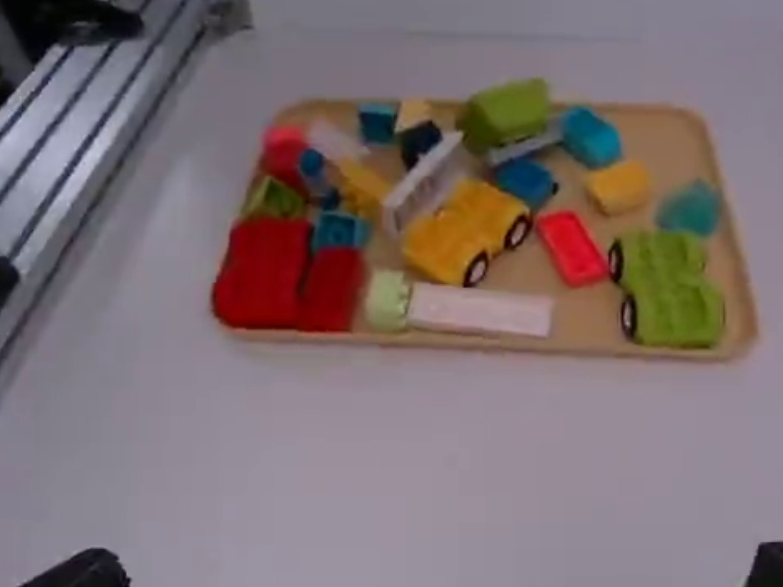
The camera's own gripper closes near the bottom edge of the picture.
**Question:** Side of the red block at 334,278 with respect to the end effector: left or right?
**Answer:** Left

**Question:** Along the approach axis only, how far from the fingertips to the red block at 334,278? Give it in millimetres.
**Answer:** 354 millimetres

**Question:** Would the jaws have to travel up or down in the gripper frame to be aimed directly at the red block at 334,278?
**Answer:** Down

